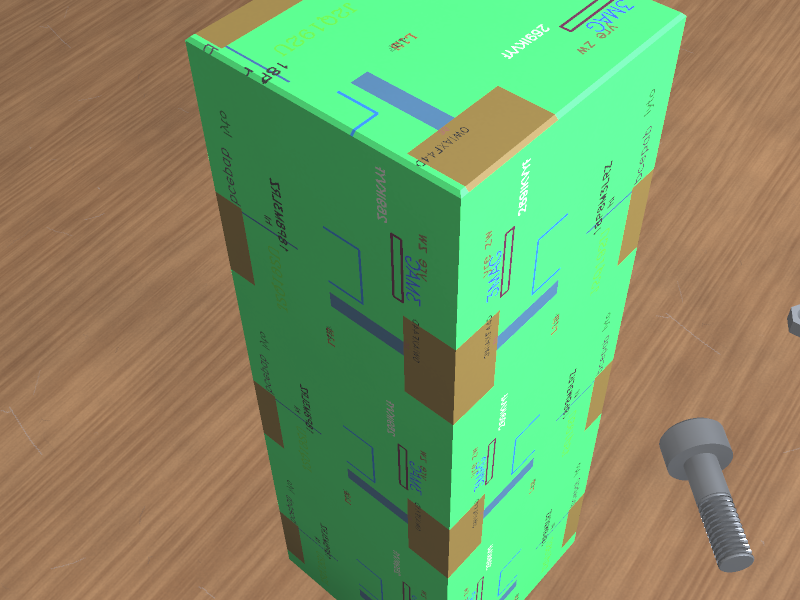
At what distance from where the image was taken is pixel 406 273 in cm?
19.3

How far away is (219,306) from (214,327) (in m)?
0.011

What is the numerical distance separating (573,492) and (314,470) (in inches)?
3.31

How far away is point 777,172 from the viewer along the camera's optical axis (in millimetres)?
476

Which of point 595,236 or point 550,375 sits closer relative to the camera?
point 595,236

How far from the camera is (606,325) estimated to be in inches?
10.25

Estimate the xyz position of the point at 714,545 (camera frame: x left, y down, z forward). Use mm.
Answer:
(-102, 80, 339)

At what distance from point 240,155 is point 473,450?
8.2cm

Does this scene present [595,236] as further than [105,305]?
No

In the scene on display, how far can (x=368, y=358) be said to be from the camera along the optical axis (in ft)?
0.733

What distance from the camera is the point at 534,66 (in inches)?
7.47

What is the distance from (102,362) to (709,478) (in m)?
0.230

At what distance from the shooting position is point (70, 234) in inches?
18.02

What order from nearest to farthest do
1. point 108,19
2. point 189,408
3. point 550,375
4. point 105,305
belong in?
point 550,375
point 189,408
point 105,305
point 108,19

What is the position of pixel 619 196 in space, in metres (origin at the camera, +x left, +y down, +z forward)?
(-0.047, -0.022, 0.222)

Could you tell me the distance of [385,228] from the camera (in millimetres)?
189

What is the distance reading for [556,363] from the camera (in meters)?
0.245

